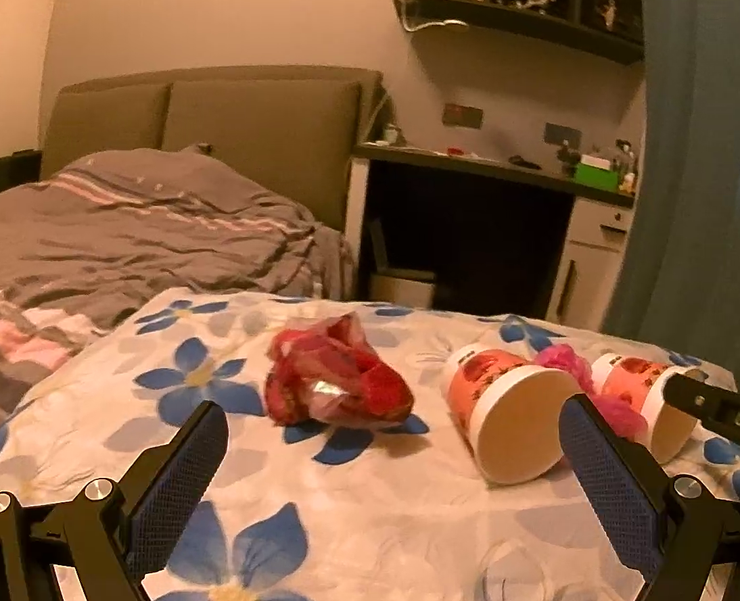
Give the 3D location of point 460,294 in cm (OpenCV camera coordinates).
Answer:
(35.7, -2.4, 159.9)

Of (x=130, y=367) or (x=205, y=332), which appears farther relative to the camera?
(x=205, y=332)

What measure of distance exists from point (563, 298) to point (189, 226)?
122.0 cm

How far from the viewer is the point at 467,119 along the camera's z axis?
1.628 meters

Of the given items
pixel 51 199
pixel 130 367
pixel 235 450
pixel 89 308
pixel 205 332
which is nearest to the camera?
pixel 235 450

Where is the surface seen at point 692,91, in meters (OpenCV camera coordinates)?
(0.875, -0.572, 0.759)

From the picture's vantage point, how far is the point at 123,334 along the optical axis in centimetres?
34.7

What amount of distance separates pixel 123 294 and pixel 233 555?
0.655 meters

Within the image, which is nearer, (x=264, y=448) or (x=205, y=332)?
(x=264, y=448)

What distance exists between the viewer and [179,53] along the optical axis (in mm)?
1604

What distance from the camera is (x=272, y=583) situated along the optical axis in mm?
149

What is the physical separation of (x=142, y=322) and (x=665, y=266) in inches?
46.40

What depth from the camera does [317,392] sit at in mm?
240

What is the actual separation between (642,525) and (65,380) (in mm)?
363

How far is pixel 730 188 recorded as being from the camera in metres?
0.644

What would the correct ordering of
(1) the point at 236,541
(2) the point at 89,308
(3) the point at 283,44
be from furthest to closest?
(3) the point at 283,44, (2) the point at 89,308, (1) the point at 236,541

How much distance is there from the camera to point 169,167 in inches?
53.67

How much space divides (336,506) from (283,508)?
28mm

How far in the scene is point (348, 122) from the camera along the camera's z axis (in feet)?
4.823

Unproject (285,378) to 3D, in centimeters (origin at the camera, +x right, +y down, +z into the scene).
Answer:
(-5.3, 4.8, 25.0)

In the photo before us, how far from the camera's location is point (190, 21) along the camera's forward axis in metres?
1.541

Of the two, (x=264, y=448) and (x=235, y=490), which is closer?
(x=235, y=490)

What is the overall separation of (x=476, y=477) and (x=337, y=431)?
9.3cm
